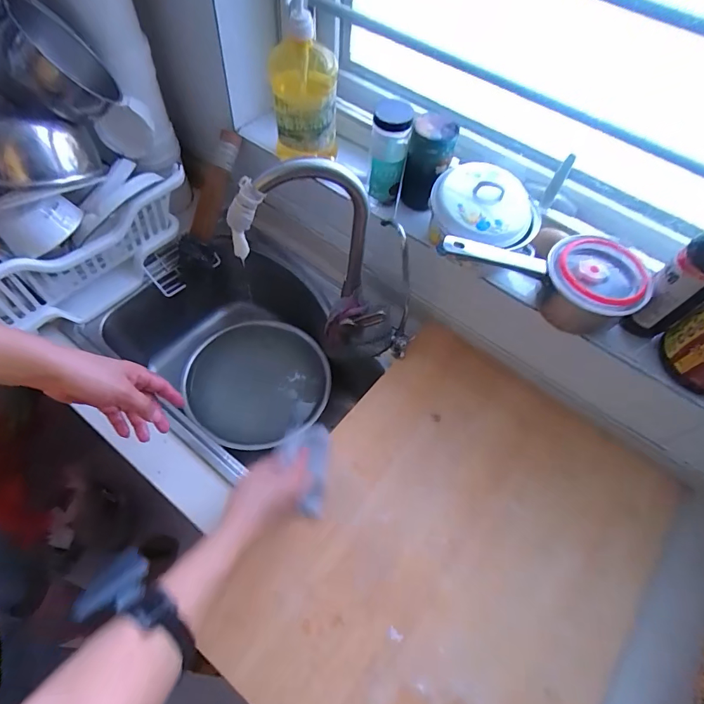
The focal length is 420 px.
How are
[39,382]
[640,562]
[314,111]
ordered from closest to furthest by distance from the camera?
[39,382], [640,562], [314,111]

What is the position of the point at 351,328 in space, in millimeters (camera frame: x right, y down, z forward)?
(-2, -40, 762)

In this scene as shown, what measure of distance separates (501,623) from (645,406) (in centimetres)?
38.7

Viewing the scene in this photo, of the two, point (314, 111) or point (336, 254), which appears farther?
point (336, 254)

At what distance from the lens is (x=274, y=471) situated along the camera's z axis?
56.0cm

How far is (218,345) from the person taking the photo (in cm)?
96.9

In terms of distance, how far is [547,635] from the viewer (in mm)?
542

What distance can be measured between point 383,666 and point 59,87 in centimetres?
89.8

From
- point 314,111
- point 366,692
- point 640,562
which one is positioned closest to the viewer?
point 366,692

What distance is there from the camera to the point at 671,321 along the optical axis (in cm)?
60.1

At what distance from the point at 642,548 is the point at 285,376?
72.6 cm

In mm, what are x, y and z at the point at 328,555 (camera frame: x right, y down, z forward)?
(-35, 291, 573)

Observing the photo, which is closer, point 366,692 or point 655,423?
point 366,692

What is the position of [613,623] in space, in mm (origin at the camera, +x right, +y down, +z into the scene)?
(353, 369, 552)

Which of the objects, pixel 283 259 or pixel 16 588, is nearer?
pixel 16 588

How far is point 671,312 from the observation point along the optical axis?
594 millimetres

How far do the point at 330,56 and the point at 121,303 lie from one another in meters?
0.581

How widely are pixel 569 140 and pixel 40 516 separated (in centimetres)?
151.4

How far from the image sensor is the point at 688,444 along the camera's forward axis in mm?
641

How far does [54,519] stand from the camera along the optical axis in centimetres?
106.1

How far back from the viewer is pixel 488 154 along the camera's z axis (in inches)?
29.05

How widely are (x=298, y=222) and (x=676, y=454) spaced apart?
79.4cm

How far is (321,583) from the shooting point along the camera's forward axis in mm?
559
